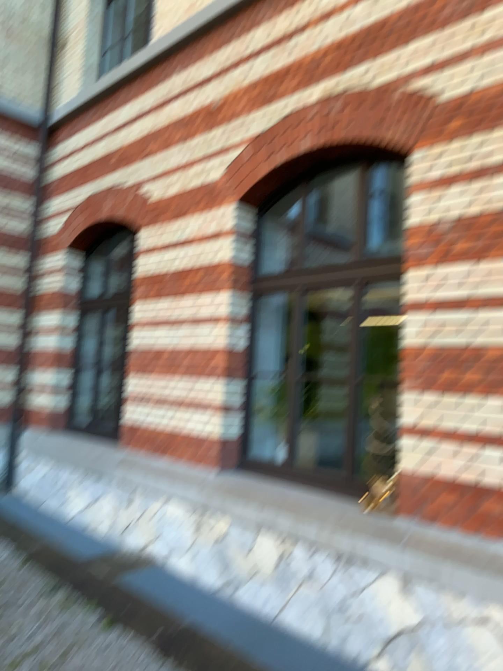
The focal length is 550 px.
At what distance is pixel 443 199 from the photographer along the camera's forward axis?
345 cm

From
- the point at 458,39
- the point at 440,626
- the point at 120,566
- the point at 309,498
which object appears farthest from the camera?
the point at 120,566

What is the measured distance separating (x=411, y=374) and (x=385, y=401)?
0.47m

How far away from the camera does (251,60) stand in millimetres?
4879

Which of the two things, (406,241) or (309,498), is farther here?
(309,498)

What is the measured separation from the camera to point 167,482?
4934mm

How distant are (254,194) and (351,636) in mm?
3453

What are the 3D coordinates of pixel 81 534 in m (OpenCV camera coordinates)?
(-1.44, 1.76, 4.69)

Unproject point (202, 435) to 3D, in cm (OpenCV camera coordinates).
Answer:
(-43, 94, 484)

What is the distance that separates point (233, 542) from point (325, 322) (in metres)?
1.83

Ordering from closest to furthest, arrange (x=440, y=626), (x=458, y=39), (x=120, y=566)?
(x=440, y=626) → (x=458, y=39) → (x=120, y=566)

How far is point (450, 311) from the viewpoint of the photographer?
3324mm

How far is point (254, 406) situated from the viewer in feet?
15.7

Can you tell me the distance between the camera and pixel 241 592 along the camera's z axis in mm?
3908

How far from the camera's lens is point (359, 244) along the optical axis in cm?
415

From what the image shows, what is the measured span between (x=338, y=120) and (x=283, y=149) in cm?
58

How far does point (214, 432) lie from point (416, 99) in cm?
304

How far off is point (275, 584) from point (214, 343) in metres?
2.02

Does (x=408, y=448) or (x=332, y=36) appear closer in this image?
(x=408, y=448)

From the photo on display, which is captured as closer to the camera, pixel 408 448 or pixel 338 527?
pixel 408 448

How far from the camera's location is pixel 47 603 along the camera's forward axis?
3.84 meters

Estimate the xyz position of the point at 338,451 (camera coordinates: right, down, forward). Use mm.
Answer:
(666, 934, 4195)

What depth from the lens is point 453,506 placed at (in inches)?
125
